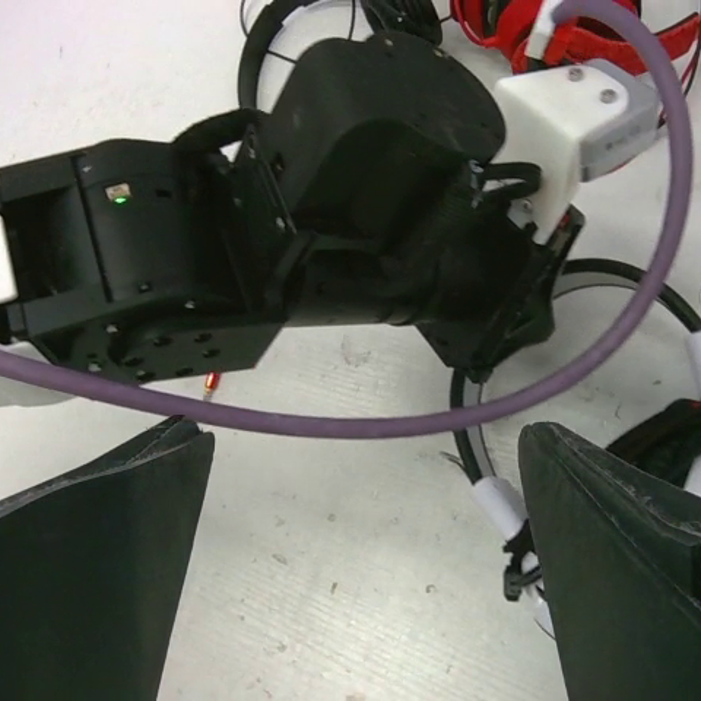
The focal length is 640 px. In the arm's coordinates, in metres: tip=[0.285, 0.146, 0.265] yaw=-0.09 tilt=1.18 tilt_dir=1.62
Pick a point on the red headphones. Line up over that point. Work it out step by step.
Red headphones: pixel (504, 32)
Spot straight below the gripper: (488, 487)
Offset right in the picture ≈ 0.026 m
Offset up in the picture ≈ 0.283 m
Picture right, in the arm's axes = (cos(yaw), sin(yaw)) = (cos(-0.09), sin(-0.09)) = (0.996, -0.090)
Picture up, in the arm's axes = (-sin(yaw), cos(yaw)) = (0.090, 0.996)
Move = offset right * picture right + offset up * picture up = 0.026 * (0.996, -0.090) + 0.283 * (0.090, 0.996) = (0.051, 0.280) m
Goal = tip + move = (0.285, 0.146) + (0.051, 0.280) = (0.336, 0.426) m
Distance to move = sqrt(0.051^2 + 0.280^2) = 0.285 m
Already lined up (within 0.02 m)? 0.285 >= 0.02, so no
